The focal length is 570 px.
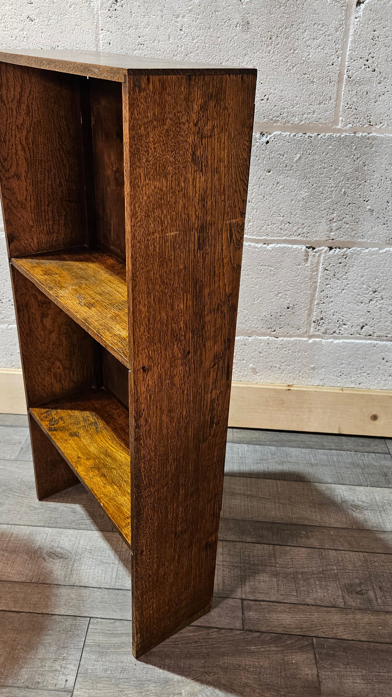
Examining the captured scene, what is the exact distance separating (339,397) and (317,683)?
89 centimetres

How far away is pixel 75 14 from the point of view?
57.2 inches

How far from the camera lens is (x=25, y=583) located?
54.1 inches

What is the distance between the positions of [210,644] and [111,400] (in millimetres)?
643

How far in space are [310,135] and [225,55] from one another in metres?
0.30

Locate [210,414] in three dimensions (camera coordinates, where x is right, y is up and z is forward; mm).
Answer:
(28, -122, 1070)

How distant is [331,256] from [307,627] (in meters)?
0.97

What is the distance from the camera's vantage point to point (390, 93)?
1473mm

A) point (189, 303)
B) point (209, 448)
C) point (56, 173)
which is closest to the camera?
point (189, 303)

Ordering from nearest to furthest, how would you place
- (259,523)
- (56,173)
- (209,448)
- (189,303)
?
(189,303) → (209,448) → (56,173) → (259,523)

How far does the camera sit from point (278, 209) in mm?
1610

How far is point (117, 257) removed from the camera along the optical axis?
1.34 meters

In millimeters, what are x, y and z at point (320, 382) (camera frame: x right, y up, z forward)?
(402, -110, 1862)

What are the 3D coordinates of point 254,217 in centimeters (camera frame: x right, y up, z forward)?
(17, 37, 163)

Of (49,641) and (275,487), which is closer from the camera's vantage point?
(49,641)

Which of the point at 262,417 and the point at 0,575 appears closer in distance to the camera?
the point at 0,575

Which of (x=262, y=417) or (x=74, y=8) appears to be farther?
(x=262, y=417)

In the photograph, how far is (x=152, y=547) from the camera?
111cm

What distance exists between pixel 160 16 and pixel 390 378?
1246mm

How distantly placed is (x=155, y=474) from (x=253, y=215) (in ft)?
2.88

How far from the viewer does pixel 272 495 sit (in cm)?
168

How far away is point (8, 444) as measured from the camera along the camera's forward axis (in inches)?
72.7

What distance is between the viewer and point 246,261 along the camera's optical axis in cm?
168
